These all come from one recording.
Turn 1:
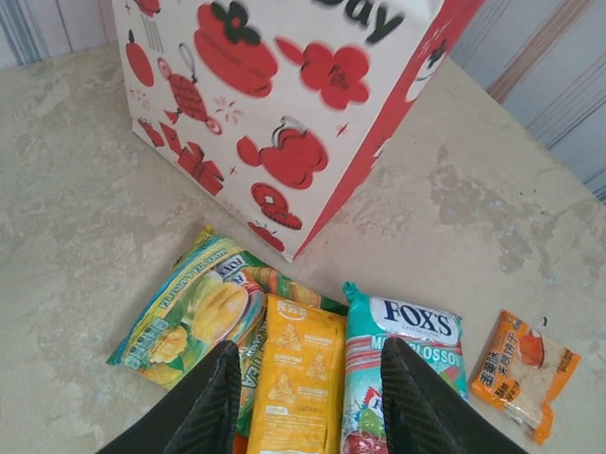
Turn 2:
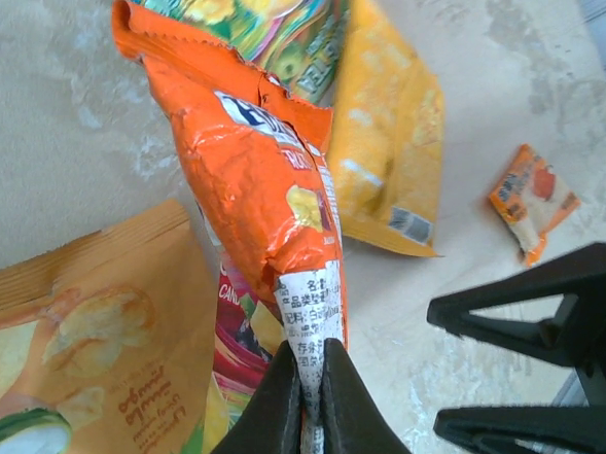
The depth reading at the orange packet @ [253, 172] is 77mm.
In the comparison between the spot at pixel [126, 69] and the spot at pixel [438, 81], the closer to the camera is the spot at pixel [126, 69].
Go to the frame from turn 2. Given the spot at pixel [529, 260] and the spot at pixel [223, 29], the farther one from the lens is the spot at pixel [529, 260].
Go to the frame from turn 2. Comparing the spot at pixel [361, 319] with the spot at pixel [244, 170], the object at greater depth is the spot at pixel [361, 319].
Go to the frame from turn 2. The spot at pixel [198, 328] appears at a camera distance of 188mm.
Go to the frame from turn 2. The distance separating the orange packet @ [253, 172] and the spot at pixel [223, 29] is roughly 155mm.
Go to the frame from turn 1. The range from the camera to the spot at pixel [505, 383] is 362mm.
